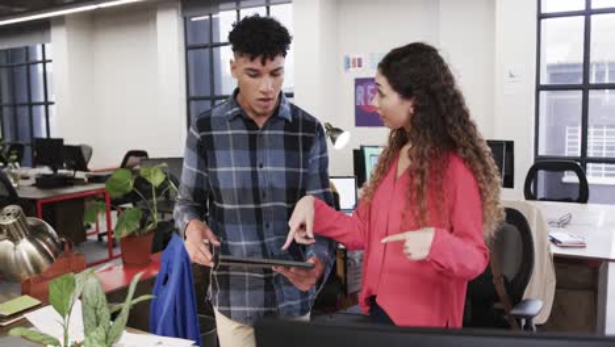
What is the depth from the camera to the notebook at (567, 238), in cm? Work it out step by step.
Edges: (549, 238), (585, 241)
Physical size across the view: about 19.9 cm
Size in the image = sqrt((585 - 549)^2 + (241 - 238)^2) = 36 px
Focal length: about 570 px
Depth = focal length * physical size / size in the image = 570 * 19.9 / 36 = 315.1 cm
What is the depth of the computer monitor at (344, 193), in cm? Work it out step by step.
Edges: (344, 176), (344, 212)
Physical size across the view: about 25.5 cm
Size in the image = 212 - 176 = 36 px
Depth = focal length * physical size / size in the image = 570 * 25.5 / 36 = 403.8 cm
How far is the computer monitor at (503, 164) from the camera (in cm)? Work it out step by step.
Edges: (502, 139), (503, 187)
Physical size across the view: about 35.8 cm
Size in the image = sqrt((503 - 502)^2 + (187 - 139)^2) = 48 px
Depth = focal length * physical size / size in the image = 570 * 35.8 / 48 = 425.1 cm
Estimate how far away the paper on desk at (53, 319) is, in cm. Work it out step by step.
Edges: (25, 317), (82, 317)
Physical size across the view: about 17.8 cm
Size in the image = 82 - 25 = 57 px
Depth = focal length * physical size / size in the image = 570 * 17.8 / 57 = 178.0 cm
